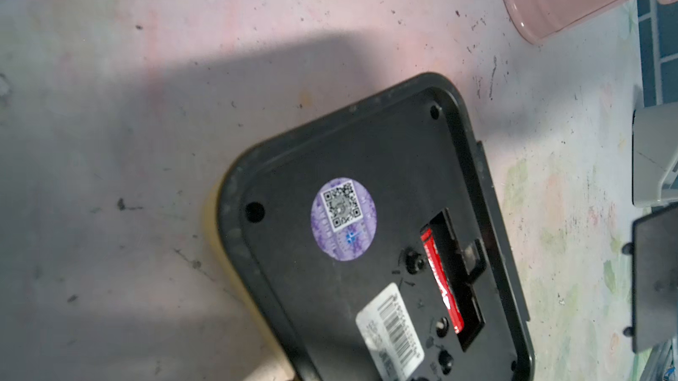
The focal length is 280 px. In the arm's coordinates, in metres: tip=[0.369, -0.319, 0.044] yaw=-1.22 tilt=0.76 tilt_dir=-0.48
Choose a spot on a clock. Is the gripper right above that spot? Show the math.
Clock: pixel (354, 139)
Going straight down, the gripper lands at: (357, 379)
Gap right in the image ≈ -0.002 m
Gap up in the image ≈ 0.075 m
Image right, in the arm's axes = (cos(yaw), sin(yaw)) = (cos(-1.22), sin(-1.22)) = (0.344, -0.939)
Image up, in the arm's axes = (-sin(yaw), cos(yaw)) = (0.939, 0.344)
Move = gap right · image right + gap up · image up = -0.002 · (0.344, -0.939) + 0.075 · (0.939, 0.344) = (0.070, 0.028) m
Goal = tip + move = (0.369, -0.319) + (0.070, 0.028) = (0.439, -0.291) m
Length of the move = √(0.070² + 0.028²) = 0.075 m
Lined up (within 0.02 m)? 0.075 ≥ 0.02, so no
